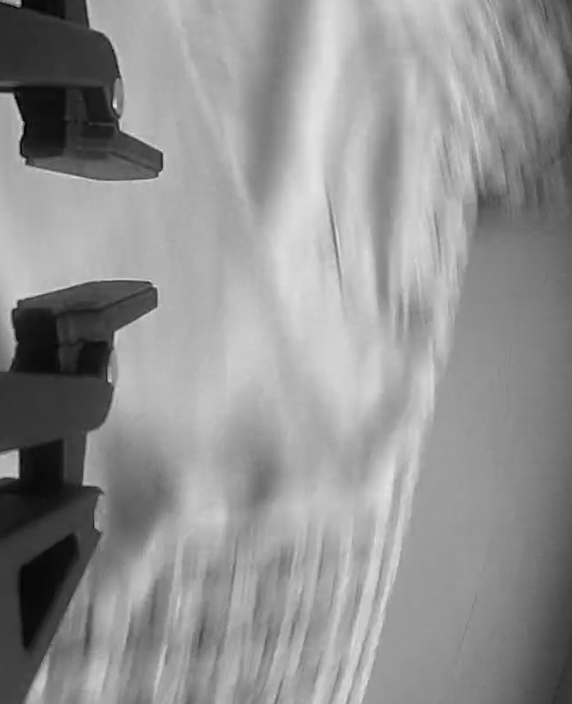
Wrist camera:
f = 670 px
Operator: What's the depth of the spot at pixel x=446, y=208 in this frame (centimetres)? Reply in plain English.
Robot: Around 37 cm.
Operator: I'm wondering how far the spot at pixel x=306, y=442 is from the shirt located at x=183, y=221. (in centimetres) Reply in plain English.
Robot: They're about 10 cm apart.
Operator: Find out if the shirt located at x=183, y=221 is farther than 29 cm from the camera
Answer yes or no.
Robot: no
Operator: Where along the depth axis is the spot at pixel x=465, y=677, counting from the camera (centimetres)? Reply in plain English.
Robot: The camera is 130 cm from the spot at pixel x=465, y=677.
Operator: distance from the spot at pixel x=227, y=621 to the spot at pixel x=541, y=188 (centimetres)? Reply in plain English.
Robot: roughly 49 cm
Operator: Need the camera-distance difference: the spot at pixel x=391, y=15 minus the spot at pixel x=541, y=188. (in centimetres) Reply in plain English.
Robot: Roughly -28 cm.
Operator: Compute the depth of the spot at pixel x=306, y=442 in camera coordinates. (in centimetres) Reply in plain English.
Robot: Close to 26 cm.
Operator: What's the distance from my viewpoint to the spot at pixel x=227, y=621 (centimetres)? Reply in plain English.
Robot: The depth is 26 cm.
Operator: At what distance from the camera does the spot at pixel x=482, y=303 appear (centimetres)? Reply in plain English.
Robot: Its depth is about 125 cm.
